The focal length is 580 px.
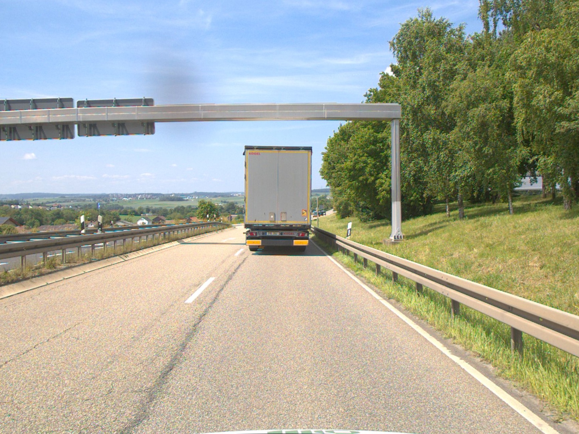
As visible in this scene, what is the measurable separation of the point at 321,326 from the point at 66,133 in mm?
25297

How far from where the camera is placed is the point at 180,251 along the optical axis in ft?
80.7

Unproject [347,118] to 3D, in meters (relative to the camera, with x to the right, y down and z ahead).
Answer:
(2.78, -4.53, 28.11)

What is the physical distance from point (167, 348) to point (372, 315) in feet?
11.8

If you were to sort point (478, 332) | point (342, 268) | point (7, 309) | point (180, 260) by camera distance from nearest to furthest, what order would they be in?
point (478, 332), point (7, 309), point (342, 268), point (180, 260)

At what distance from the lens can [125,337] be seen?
24.1 ft

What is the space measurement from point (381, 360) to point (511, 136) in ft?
76.1

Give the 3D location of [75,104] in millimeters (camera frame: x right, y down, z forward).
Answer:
(-11018, -5530, 29910)

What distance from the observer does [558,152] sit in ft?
69.4

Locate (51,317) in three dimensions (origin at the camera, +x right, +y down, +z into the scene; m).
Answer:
(-3.67, 1.48, 9.00)

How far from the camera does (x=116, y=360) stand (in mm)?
6282

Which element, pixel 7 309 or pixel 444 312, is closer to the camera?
pixel 444 312

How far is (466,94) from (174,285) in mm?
18429

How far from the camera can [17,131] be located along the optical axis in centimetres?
3012

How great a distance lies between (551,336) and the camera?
5.01 m

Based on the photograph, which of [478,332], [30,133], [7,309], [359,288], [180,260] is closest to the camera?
[478,332]

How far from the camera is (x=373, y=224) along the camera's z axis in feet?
163

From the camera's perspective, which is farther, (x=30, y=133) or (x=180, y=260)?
(x=30, y=133)

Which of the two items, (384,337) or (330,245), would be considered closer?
(384,337)

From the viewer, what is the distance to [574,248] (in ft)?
49.3

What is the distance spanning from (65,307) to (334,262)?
35.8ft

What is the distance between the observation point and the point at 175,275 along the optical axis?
14971 millimetres

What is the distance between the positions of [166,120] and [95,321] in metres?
21.0
